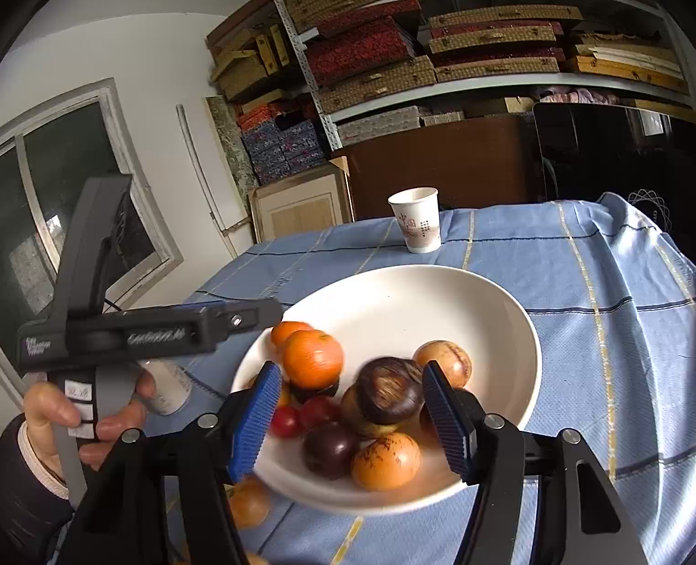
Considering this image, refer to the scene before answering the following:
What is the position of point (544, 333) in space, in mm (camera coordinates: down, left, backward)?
(44, -176, -205)

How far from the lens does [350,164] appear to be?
1257 mm

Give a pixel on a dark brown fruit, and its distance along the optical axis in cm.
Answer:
(388, 390), 15.1 cm

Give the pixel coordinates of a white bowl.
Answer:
[443,303]

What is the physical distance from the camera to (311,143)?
53.71 inches

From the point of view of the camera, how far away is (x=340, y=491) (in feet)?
0.440

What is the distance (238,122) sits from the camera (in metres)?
1.462

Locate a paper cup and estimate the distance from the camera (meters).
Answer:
(418, 218), 0.376 meters

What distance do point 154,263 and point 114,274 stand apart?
0.235m

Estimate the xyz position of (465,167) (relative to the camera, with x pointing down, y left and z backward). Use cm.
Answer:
(-47.7, -48.1, -102.4)

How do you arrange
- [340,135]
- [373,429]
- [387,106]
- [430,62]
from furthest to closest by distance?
[340,135], [387,106], [430,62], [373,429]

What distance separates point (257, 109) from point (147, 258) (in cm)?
104.0

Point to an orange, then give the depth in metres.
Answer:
[312,360], 0.184 metres

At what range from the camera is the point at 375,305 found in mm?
309

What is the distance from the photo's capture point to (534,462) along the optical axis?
57 mm

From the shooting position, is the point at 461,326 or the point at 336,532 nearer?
the point at 336,532

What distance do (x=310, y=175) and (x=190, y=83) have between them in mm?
1018

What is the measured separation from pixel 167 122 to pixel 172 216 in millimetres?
551

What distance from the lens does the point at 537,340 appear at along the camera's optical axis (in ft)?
0.543

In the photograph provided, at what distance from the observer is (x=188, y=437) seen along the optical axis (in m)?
0.064

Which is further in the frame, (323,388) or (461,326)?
(461,326)
